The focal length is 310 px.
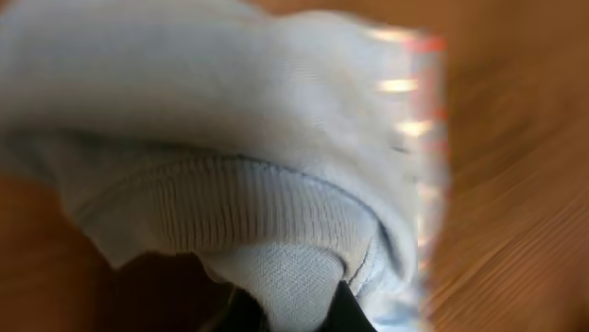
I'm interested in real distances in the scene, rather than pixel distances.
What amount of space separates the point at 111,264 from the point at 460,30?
30.4 centimetres

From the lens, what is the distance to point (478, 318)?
30.2cm

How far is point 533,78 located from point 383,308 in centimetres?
26.4

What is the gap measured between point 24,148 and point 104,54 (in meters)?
0.060

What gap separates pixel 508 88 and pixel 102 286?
35.5 centimetres

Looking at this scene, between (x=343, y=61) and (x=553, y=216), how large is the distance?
0.309 m

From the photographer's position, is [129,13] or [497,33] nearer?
[129,13]

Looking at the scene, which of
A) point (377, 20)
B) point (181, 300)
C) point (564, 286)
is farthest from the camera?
point (564, 286)

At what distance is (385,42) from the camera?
0.224 metres

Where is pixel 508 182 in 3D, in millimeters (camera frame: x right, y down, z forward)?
(210, 16, 297)

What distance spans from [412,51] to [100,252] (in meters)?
0.248

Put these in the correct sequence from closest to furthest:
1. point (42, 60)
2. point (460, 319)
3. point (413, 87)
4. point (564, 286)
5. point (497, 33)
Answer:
point (42, 60), point (413, 87), point (497, 33), point (460, 319), point (564, 286)

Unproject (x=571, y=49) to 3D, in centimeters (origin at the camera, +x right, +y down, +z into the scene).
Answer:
(28.9, -12.1, 31.4)

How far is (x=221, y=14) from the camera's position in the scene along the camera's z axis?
178 millimetres

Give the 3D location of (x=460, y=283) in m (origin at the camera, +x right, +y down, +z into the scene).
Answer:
(0.157, 0.110, 0.285)

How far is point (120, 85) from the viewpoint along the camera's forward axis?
162mm

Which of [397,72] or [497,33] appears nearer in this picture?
[397,72]

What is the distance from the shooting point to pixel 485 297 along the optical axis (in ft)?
0.991

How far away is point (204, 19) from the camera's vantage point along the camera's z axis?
0.576 feet

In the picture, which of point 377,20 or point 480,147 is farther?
point 480,147

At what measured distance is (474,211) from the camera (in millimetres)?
282

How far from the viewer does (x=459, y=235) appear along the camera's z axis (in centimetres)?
27.8

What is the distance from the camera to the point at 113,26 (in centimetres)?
16.0
